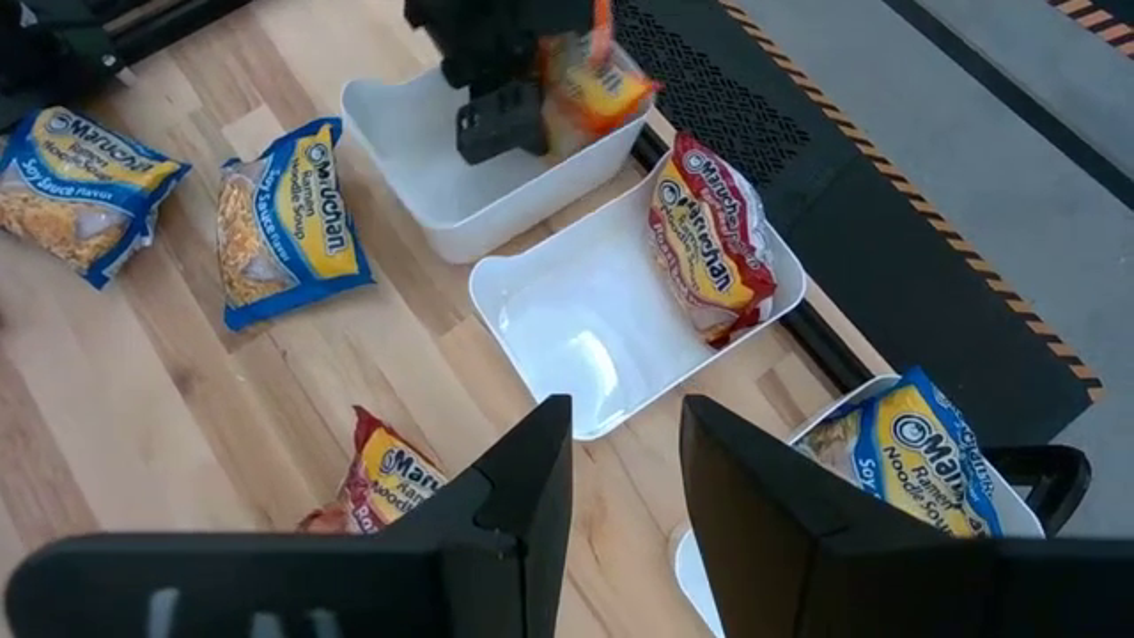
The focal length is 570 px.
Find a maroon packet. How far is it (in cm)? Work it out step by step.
Location: (711, 248)
Opposite edges: (675, 139), (745, 326)
Size in pixels = sqrt((745 - 675)^2 + (326 - 139)^2) = 200 px
Actual size ≈ 13.4 cm
Distance from the camera = focal length * actual size / size in pixels = 570 * 13.4 / 200 = 38.2 cm
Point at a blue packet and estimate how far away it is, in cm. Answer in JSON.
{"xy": [922, 465], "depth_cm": 32.4}
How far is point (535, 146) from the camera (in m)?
0.438
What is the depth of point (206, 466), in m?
0.410
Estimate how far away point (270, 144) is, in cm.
48.3
